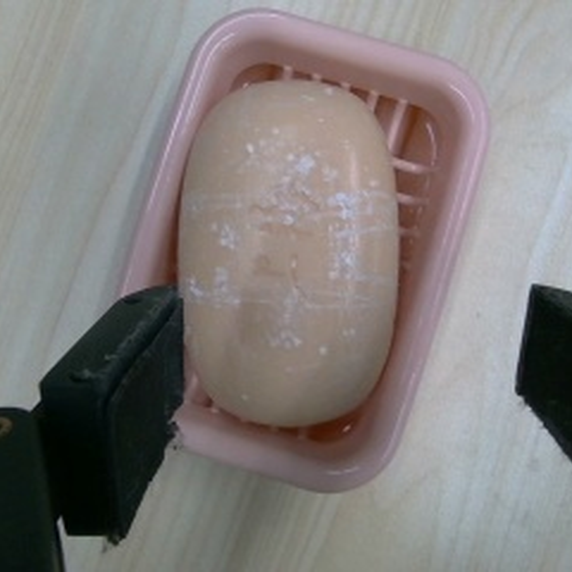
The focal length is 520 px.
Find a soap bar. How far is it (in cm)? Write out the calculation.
Position in the image: (287, 225)
Endpoints: (288, 82), (288, 425)
Apparent span = 425 - 82 = 343 px
Real span: about 8.9 cm
Distance = focal length * real span / apparent span = 520 * 8.9 / 343 = 13.5 cm
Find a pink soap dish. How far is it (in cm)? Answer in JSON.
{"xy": [263, 46], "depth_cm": 14.8}
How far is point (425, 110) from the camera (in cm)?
15.1
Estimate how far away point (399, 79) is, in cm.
14.7
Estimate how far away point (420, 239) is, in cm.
14.4
